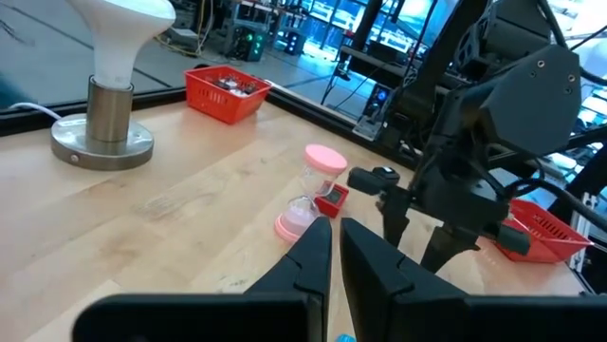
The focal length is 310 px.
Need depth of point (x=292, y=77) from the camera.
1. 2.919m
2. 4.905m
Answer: 2. 4.905m
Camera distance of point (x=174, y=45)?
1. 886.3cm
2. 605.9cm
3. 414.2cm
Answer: 3. 414.2cm
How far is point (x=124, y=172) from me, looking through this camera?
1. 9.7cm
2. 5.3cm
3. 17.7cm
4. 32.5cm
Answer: 4. 32.5cm
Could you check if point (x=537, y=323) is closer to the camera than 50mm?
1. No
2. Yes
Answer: 2. Yes
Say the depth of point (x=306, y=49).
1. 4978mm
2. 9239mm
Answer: 1. 4978mm
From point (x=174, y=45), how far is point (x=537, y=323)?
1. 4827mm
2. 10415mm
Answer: 1. 4827mm
